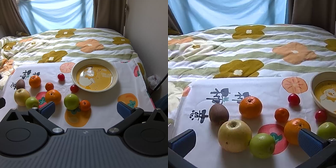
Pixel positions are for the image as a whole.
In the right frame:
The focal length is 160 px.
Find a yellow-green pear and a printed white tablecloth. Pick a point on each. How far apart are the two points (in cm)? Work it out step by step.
Yellow-green pear: pixel (234, 136), depth ≈ 30.7 cm
Printed white tablecloth: pixel (241, 166), depth ≈ 31.3 cm
Difference in the image plane ≈ 7.0 cm
Depth difference = 31.3 - 30.7 = 0.6 cm
Total distance = √(difference in the image plane² + depth difference²) = √(7.0² + 0.6²) = 7.0 cm
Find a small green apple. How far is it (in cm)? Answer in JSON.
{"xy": [262, 145], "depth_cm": 30.0}
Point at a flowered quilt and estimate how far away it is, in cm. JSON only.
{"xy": [241, 48], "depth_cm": 106.6}
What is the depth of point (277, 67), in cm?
87.0
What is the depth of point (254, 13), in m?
1.550
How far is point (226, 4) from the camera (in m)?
1.473
